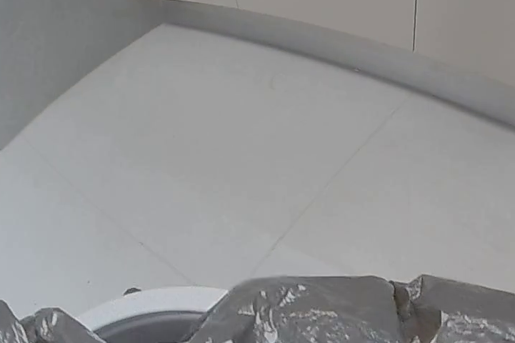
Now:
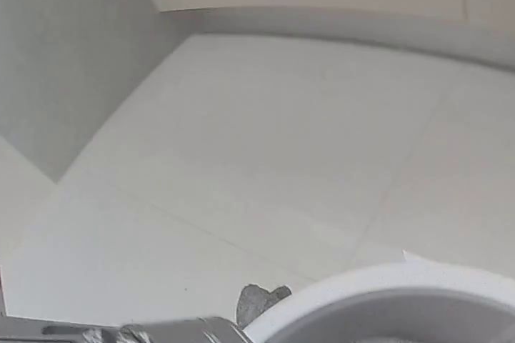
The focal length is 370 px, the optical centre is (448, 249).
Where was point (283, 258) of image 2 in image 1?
[185, 265]
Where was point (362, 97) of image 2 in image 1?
[303, 113]
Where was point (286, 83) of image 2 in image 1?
[234, 87]
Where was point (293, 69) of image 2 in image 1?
[245, 75]
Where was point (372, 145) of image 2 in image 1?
[300, 163]
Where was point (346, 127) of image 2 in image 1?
[279, 141]
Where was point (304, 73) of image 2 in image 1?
[254, 80]
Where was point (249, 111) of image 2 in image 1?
[192, 110]
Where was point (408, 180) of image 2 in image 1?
[327, 204]
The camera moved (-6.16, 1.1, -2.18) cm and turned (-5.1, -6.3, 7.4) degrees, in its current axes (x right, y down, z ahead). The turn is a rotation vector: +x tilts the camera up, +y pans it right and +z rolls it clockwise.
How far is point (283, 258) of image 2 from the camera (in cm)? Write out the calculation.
Match in image 1: (185, 265)
Lens distortion: too large to triangulate
Estimated depth ≈ 46.4 cm
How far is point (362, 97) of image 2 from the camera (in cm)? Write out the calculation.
Match in image 1: (303, 113)
Lens distortion: too large to triangulate
Estimated depth ≈ 59.3 cm
